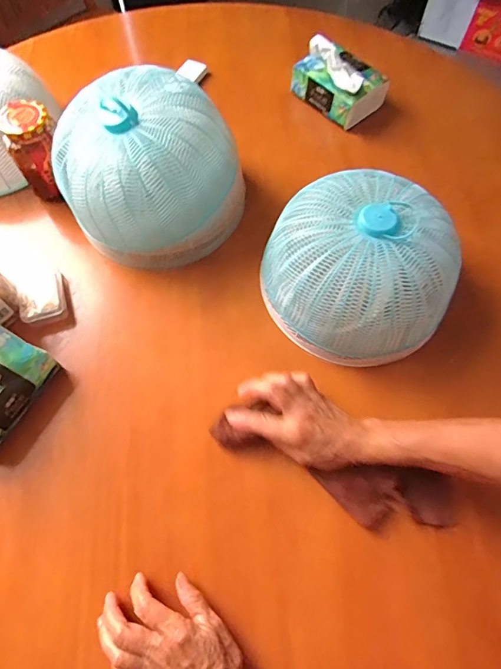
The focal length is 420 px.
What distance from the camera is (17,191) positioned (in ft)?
2.16

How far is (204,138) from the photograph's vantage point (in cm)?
50.5

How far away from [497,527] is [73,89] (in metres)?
0.91

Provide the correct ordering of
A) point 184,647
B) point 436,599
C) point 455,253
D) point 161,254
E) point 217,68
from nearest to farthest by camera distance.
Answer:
point 184,647, point 436,599, point 455,253, point 161,254, point 217,68

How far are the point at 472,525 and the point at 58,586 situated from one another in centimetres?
44.8

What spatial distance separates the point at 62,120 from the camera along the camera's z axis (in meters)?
0.53

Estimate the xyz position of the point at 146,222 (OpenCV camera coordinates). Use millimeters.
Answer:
(-128, -138, 519)

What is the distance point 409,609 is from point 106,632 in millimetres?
295

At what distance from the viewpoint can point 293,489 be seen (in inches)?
18.57

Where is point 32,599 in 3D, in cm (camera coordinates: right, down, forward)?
(-22.7, 27.4, 43.9)

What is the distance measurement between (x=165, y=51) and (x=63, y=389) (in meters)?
0.64

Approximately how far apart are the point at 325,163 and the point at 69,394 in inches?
20.40

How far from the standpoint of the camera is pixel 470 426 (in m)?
0.39

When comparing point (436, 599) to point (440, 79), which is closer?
point (436, 599)

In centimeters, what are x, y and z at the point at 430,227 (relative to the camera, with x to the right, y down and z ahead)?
(20.1, -12.0, 47.3)

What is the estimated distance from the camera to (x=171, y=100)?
49.7 centimetres

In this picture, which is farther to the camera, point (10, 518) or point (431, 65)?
point (431, 65)

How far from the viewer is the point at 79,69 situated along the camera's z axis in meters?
0.76

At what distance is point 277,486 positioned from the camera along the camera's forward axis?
18.66 inches

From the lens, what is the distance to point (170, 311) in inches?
22.18

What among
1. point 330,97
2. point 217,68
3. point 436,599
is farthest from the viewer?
point 217,68

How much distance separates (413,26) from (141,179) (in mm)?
1995

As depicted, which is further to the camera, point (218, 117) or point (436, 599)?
point (218, 117)
